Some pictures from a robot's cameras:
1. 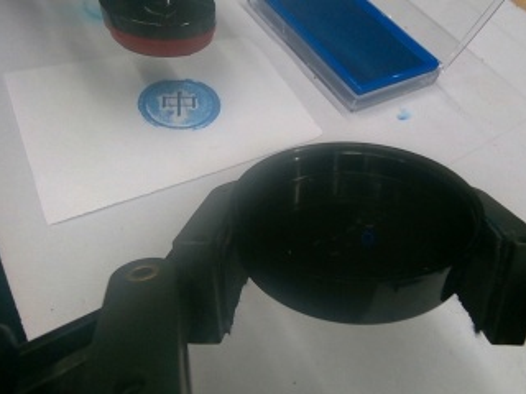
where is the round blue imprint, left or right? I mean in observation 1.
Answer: Left
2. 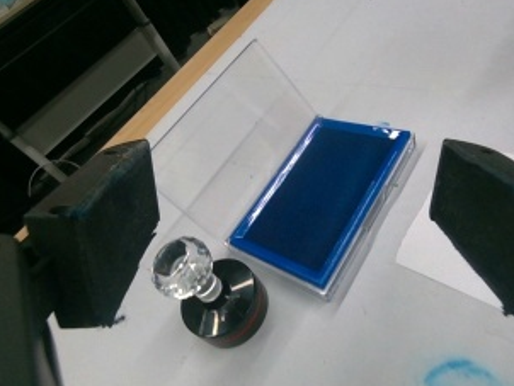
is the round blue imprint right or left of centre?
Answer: Right
